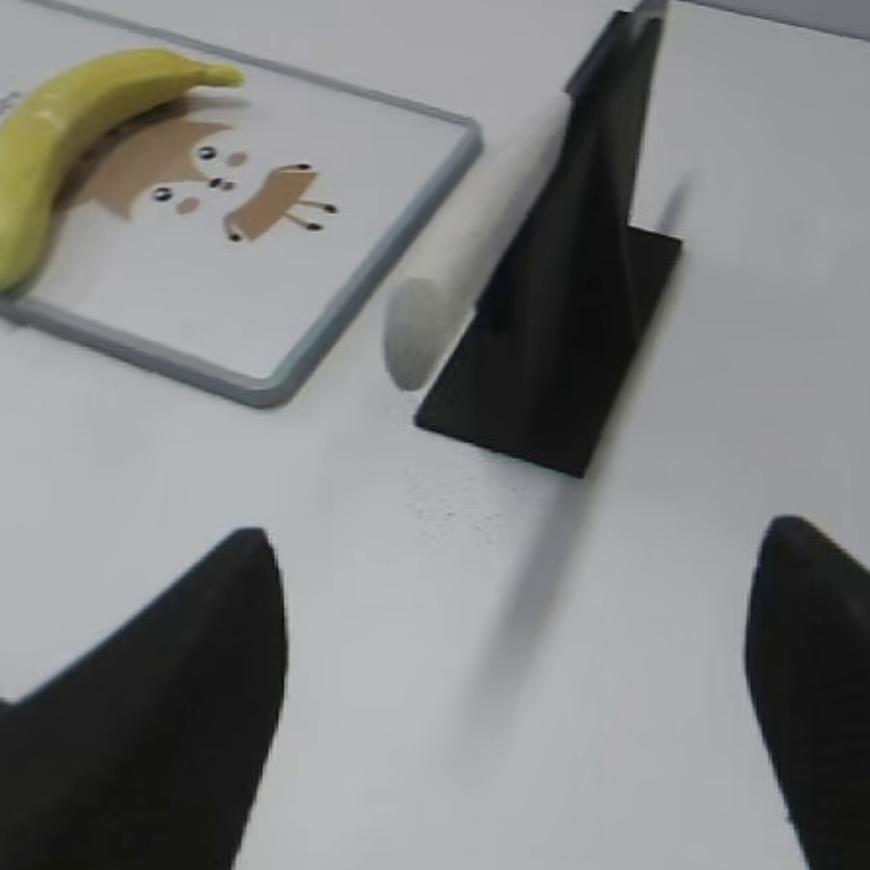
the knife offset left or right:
left by 0.4 inches
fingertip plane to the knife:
7.2 inches
